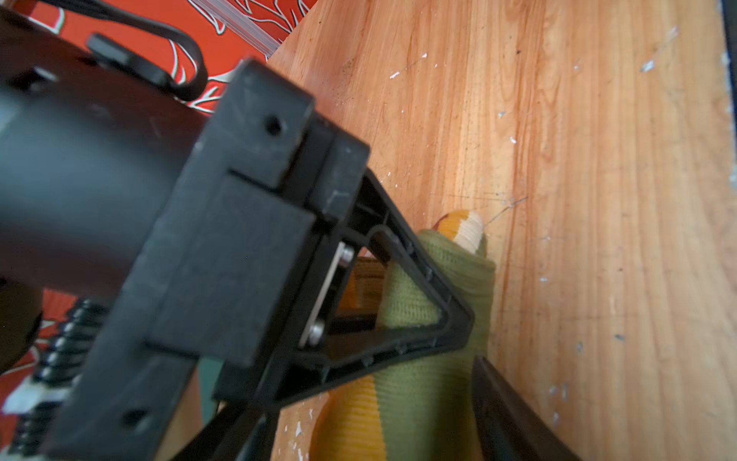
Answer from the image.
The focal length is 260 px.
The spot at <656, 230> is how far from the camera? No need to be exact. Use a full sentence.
From the lens, the spot at <656, 230> is about 0.09 metres away.

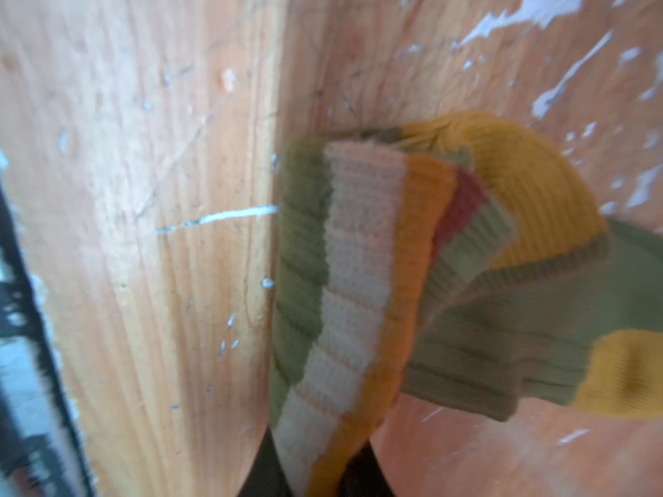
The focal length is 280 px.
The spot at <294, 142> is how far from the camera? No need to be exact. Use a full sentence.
From the lens, the spot at <294, 142> is about 0.07 metres away.

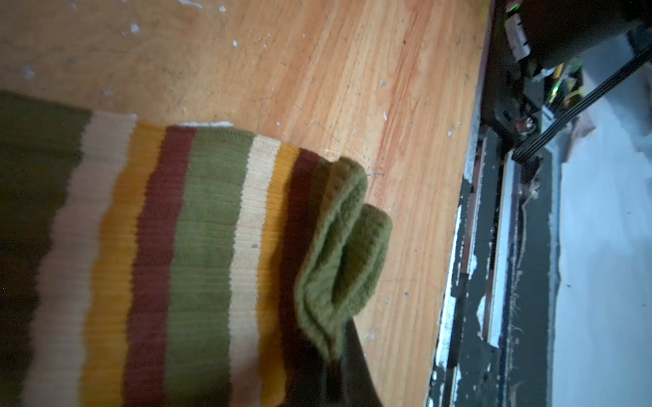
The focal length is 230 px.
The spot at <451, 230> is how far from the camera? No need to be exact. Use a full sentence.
From the lens, the spot at <451, 230> is about 0.14 metres away.

